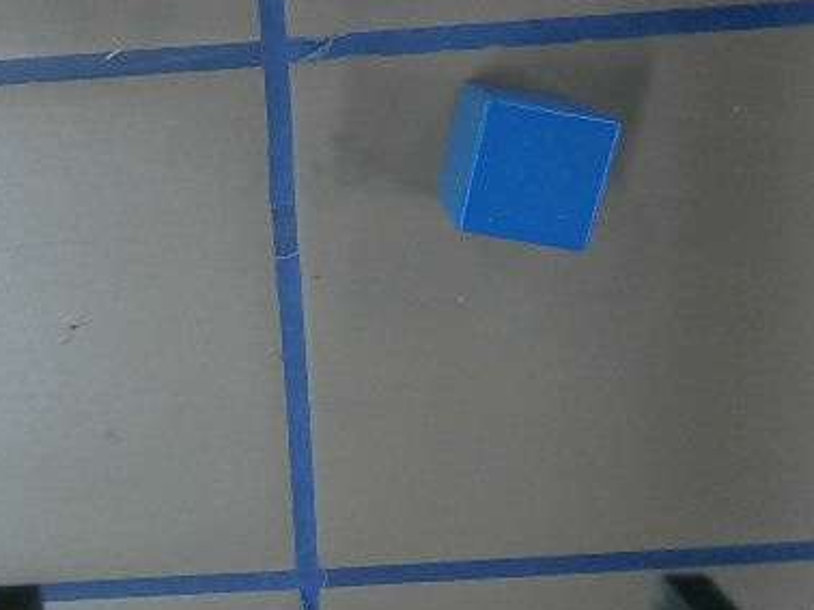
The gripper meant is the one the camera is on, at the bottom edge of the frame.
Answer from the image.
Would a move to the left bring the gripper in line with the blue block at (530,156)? No
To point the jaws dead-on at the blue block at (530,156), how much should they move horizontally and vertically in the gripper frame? It's 8.0 centimetres to the right and 6.6 centimetres up in the gripper's frame.
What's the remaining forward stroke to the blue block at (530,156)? 20.2 centimetres ahead.
